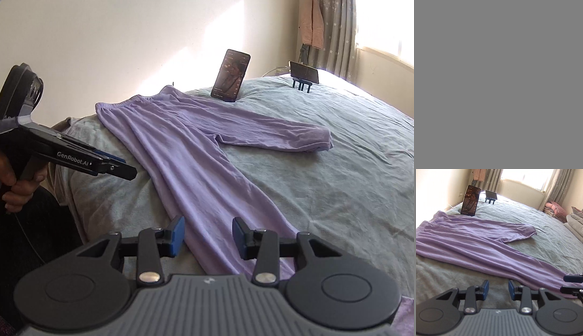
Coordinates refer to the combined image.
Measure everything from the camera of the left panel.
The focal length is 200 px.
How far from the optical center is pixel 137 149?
0.30 m

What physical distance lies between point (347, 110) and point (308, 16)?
1.87 m

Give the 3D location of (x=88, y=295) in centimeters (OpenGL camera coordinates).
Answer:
(-3.4, -3.6, -4.0)

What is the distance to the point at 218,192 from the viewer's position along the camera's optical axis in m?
0.25

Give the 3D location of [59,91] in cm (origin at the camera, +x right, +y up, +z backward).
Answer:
(-73.3, 38.9, -73.0)

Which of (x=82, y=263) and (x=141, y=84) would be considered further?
(x=141, y=84)

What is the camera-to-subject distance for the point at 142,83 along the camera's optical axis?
1061 millimetres

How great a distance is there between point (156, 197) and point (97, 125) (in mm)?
234

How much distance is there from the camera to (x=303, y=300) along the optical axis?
0.04m

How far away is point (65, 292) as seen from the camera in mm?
38

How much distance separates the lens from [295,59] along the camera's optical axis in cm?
216.5

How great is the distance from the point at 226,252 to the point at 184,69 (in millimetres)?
1287

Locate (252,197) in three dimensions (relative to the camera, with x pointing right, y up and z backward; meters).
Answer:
(0.058, -0.038, -0.246)

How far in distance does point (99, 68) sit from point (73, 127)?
711 mm

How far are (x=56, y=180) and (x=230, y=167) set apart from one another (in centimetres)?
31.5

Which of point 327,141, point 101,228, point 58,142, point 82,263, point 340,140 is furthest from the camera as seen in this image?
point 340,140

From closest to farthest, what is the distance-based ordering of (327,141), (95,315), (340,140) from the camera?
(95,315) → (327,141) → (340,140)

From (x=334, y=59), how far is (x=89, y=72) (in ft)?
8.02

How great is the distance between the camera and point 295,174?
0.30m

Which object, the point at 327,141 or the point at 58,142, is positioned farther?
the point at 327,141

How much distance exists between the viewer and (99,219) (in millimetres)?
214

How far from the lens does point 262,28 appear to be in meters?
1.53

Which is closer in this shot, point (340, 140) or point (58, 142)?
point (58, 142)
